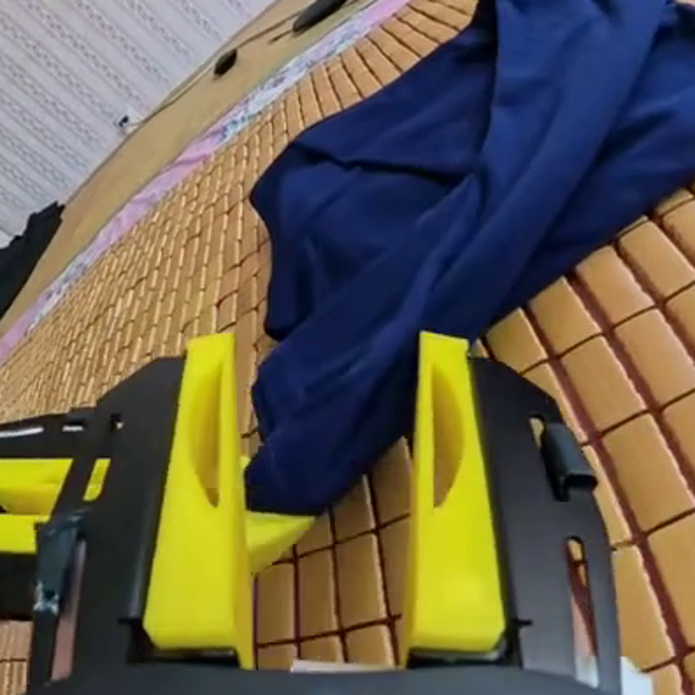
Of the point at x=385, y=620 and the point at x=174, y=35, the one sitting further away is the point at x=174, y=35.
The depth of the point at x=474, y=157 is 22.0 cm.
The range from the camera to the point at x=286, y=655 is 17.5 cm.
Of the pair the point at x=501, y=327 and the point at x=293, y=72, the one farther out is the point at x=293, y=72.
From where the picture was taken, the point at x=222, y=241 is about 43.7 cm away.
Straight-line distance, the point at x=474, y=157 to the point at x=501, y=327: 8.4 cm.
